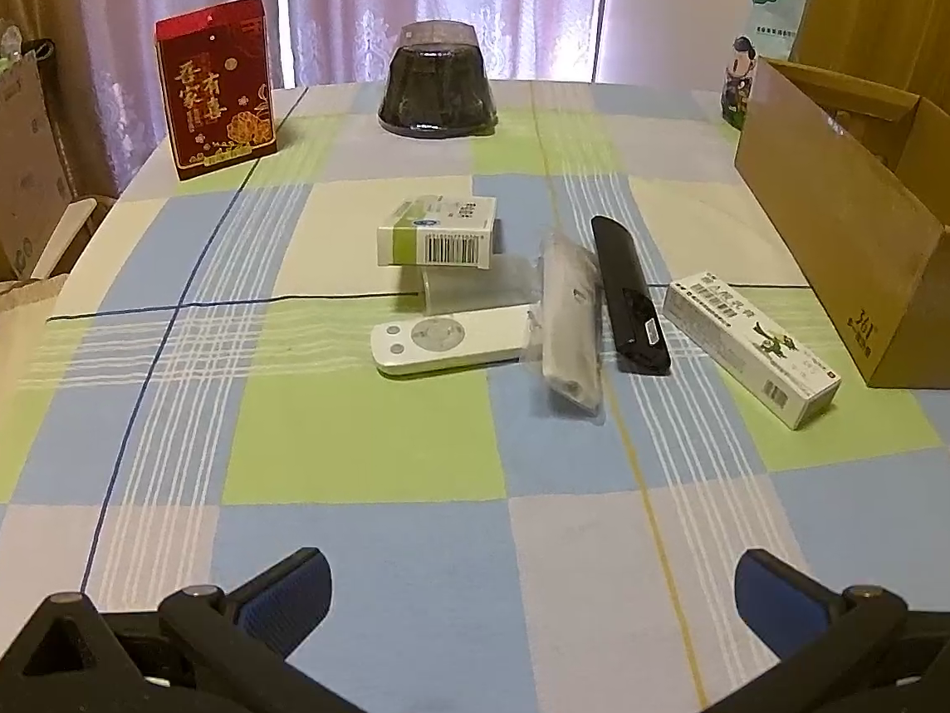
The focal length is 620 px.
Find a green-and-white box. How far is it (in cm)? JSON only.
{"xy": [431, 231], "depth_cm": 35.9}
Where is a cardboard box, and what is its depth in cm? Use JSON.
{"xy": [943, 268], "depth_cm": 30.6}
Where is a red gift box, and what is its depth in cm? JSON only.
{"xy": [209, 51], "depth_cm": 43.5}
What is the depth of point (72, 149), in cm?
130.1
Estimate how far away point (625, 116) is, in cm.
66.5
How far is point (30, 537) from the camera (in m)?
0.246
